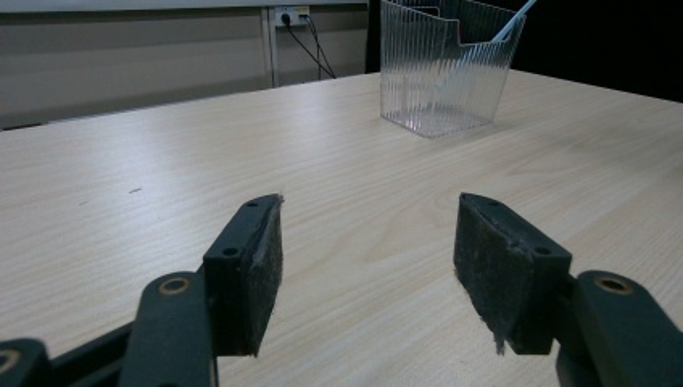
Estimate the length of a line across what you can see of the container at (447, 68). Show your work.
Actual size ≈ 12.5 cm
Opposite edges: (380, 68), (509, 68)
Apparent size = 509 - 380 = 129 px
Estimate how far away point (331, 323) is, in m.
0.155
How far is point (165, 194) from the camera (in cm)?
24.4
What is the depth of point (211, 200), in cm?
23.9
